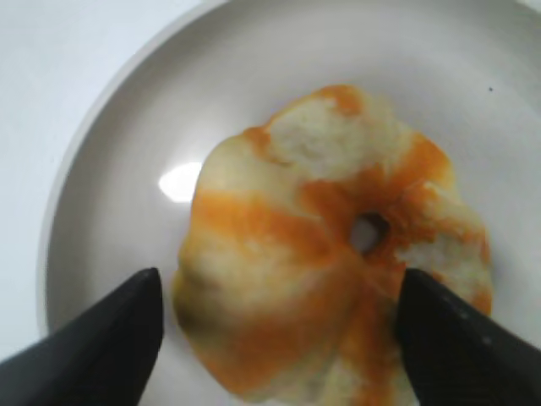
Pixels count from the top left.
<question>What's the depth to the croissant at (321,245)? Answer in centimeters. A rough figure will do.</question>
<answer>That's 12 cm.</answer>
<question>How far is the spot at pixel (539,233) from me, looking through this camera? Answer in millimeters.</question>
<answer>162 mm from the camera.</answer>
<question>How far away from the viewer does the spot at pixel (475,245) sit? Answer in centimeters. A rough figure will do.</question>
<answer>Looks like 14 cm.</answer>
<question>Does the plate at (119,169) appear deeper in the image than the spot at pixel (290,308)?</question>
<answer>yes</answer>
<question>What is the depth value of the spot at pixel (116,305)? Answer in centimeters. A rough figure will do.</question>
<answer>About 9 cm.</answer>
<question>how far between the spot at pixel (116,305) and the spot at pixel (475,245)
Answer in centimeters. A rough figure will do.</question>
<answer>Close to 11 cm.</answer>
